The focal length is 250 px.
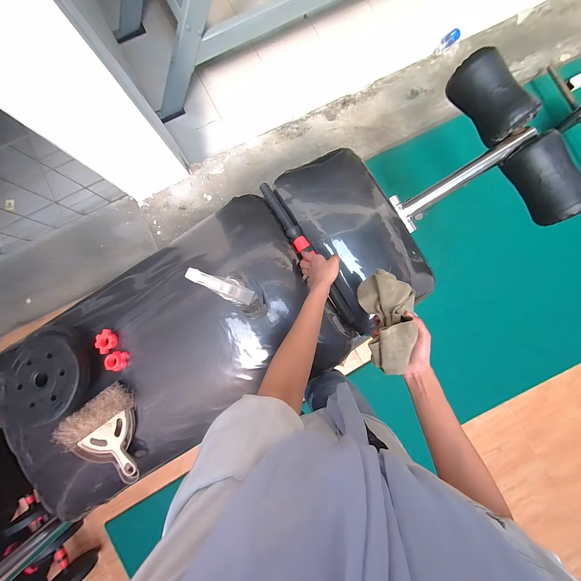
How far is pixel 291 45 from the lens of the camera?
1.634m

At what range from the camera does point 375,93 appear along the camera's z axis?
48.88 inches

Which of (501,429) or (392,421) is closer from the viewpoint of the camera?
(392,421)

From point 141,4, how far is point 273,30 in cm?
80.0

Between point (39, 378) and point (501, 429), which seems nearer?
point (39, 378)

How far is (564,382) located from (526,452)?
398 mm

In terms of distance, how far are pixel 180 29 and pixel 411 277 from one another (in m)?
1.562

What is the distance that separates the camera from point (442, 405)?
390 mm

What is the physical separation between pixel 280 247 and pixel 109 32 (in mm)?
2076

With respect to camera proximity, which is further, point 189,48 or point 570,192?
point 189,48

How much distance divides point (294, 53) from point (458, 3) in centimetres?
104.3

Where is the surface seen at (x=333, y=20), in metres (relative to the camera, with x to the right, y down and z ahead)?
(0.271, -1.711, 1.585)

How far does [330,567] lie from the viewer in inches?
5.34

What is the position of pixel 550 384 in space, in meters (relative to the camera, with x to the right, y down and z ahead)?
(1.304, 0.472, 1.254)

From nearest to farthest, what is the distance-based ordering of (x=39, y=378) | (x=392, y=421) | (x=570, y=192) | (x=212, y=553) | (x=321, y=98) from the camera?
(x=212, y=553) → (x=39, y=378) → (x=570, y=192) → (x=392, y=421) → (x=321, y=98)

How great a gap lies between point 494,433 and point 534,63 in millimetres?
1779

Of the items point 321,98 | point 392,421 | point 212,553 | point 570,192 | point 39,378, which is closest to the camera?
point 212,553

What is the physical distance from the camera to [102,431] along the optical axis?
20.23 inches

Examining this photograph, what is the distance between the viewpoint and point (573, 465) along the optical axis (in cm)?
122.9

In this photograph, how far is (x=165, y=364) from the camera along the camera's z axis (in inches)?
22.07

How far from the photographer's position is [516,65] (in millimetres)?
1206

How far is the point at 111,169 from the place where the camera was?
40.82 inches

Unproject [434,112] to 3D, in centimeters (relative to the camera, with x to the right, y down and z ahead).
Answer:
(70.0, -86.6, 121.9)
